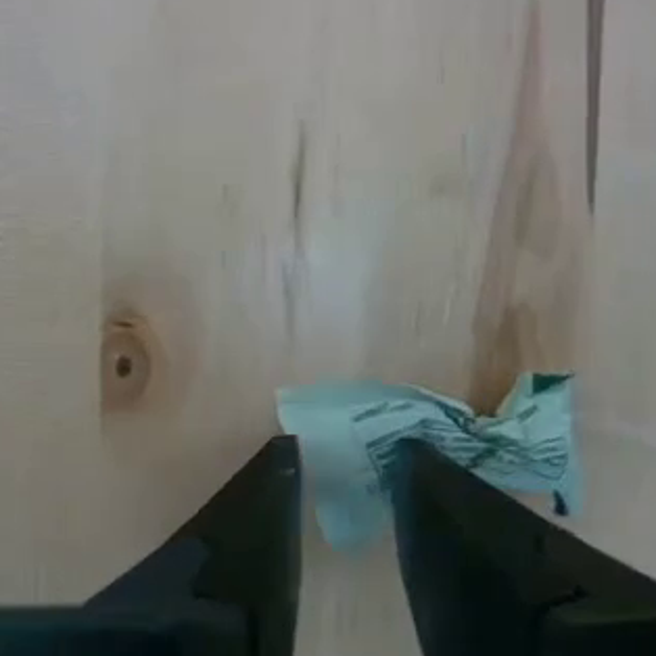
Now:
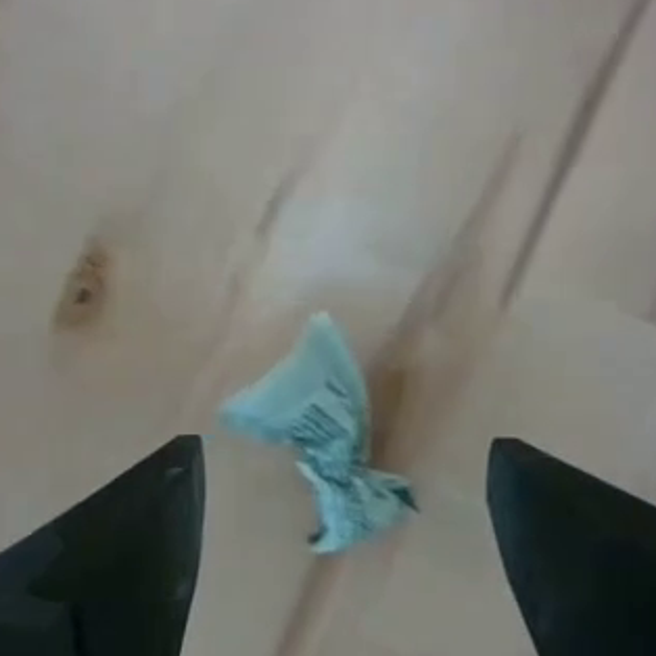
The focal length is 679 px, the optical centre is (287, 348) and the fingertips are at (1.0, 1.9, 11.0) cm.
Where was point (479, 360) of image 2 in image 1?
[587, 270]
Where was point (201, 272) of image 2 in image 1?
[246, 290]
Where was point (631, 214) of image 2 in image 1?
out of view
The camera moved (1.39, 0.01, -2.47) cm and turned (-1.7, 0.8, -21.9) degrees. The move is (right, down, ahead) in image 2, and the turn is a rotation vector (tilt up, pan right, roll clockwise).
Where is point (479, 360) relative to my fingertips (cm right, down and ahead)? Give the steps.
Same point in image 1: (587, 270)
Lens distortion: small
Corrected for the turn = (587, 270) rotated by (1.7, -0.8, 21.9) degrees = (587, 366)
Disparity in x = 587 − 479 = 108 px
Pixels from centre = 587 − 287 = 300 px
Depth = (focal length × move right − pixels from centre × move ahead) / disparity = (679 × 1.39 − 300 × (-2.47)) / 108 = (943.81 − (-741)) / 108 = 1684.81 / 108 = 15.6 cm
Right of the camera = (x − centre x) × depth / focal length = (479 − 287) × 15.6 / 679 = 4.4 cm
Down from the camera = (y − centre y) × depth / focal length = (360 − 348) × 15.6 / 679 = 0.3 cm
Offset = (right, down, depth) − fingertips = (4.4, 0.3, 15.6) − (1.0, 1.9, 11.0) = (3.4, -1.6, 4.6) cm
Between the fingers? no
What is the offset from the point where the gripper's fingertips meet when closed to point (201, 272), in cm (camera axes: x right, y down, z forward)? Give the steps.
Same point in image 1: (246, 290)
Lens distortion: small
Corrected for the turn = (246, 290) rotated by (1.7, -0.8, 21.9) degrees = (265, 257)
Disparity in x = 265 − 201 = 64 px
Pixels from centre = 265 − 287 = -22 px
Depth = (focal length × move right − pixels from centre × move ahead) / disparity = (679 × 1.39 − (-22) × (-2.47)) / 64 = (943.81 − 54.34) / 64 = 889.47 / 64 = 13.9 cm
Right of the camera = (x − centre x) × depth / focal length = (201 − 287) × 13.9 / 679 = -1.8 cm
Down from the camera = (y − centre y) × depth / focal length = (272 − 348) × 13.9 / 679 = -1.6 cm
Offset = (right, down, depth) − fingertips = (-1.8, -1.6, 13.9) − (1.0, 1.9, 11.0) = (-2.8, -3.5, 2.9) cm
Between the fingers? no
